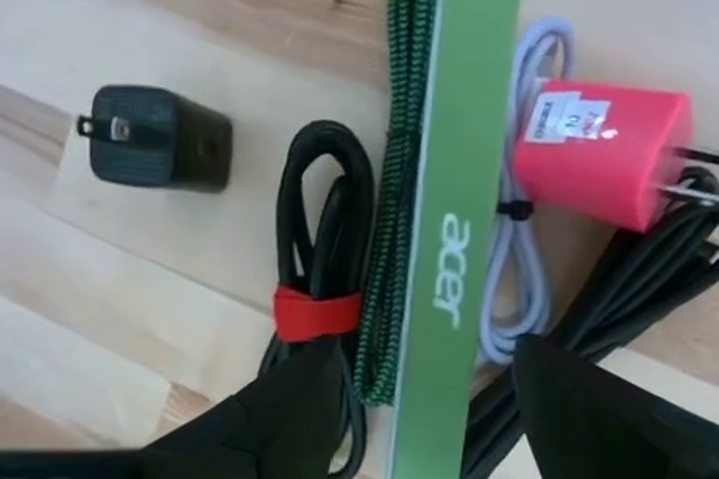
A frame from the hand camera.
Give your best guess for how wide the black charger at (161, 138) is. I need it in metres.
0.032 metres
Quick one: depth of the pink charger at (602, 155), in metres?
0.135 metres
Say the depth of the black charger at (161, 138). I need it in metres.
0.161 metres
